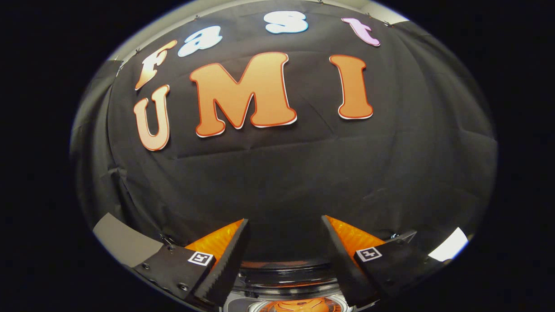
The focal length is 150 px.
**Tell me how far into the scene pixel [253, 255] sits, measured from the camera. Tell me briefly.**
Approximately 0.703 m.

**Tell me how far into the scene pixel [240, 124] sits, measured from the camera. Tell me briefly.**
Approximately 0.484 m.

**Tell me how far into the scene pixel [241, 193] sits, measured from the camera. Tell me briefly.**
Approximately 0.569 m.

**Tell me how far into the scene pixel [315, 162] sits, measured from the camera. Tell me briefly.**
Approximately 0.529 m.

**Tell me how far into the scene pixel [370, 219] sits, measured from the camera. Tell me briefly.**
Approximately 0.658 m.

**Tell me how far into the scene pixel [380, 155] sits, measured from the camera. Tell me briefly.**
Approximately 0.534 m.

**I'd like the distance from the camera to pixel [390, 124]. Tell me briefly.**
0.496 m or so.

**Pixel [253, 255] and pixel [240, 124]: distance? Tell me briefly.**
My estimate is 0.846 m.

